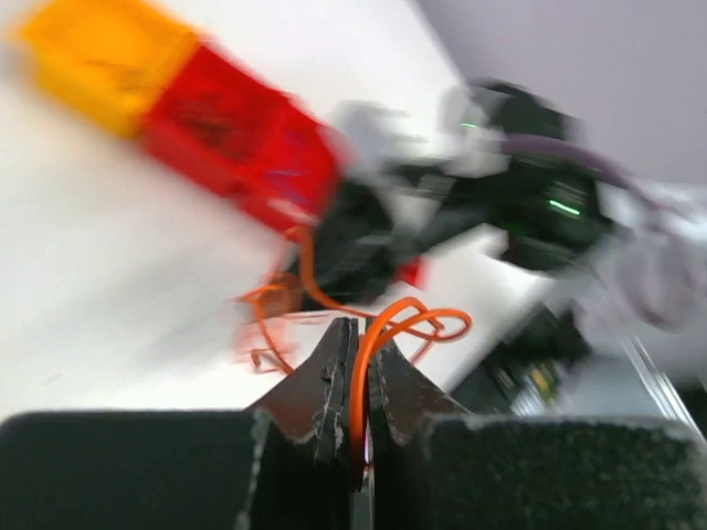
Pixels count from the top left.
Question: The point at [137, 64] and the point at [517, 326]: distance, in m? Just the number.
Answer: 0.652

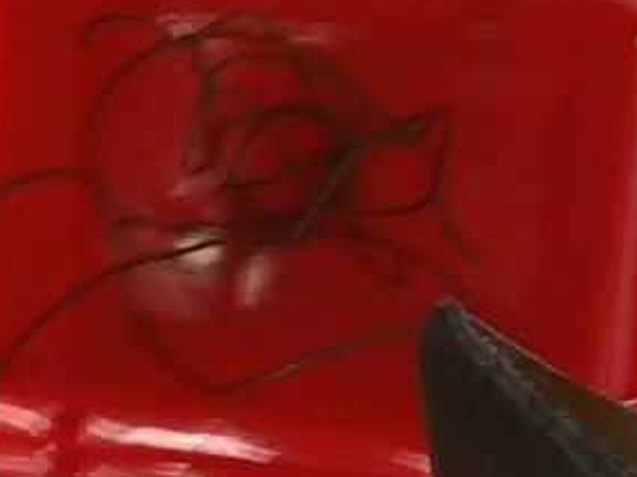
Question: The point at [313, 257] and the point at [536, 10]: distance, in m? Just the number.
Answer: 0.099

